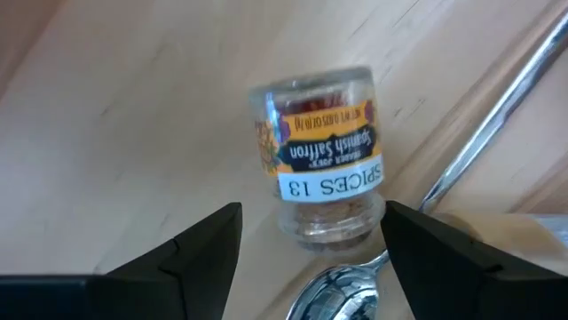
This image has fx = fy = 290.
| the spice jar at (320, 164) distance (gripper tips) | 1 in. |
